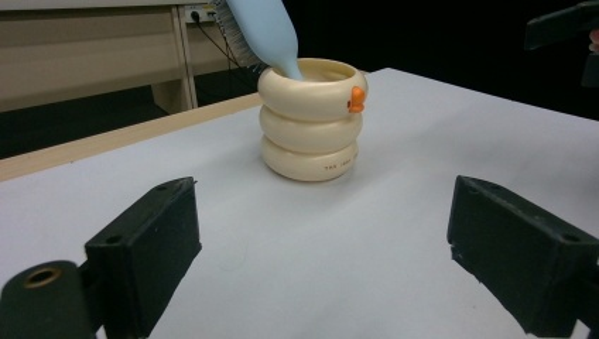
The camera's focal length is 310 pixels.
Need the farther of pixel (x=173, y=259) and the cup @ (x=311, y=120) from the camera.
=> cup @ (x=311, y=120)
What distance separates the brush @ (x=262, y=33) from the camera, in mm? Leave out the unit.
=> 265
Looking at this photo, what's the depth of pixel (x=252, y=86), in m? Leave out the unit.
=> 1.945
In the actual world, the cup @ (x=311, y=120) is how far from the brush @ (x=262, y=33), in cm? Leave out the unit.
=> 8.7
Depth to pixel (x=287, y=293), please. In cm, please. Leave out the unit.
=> 20.4
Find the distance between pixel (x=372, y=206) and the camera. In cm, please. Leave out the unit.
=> 28.3
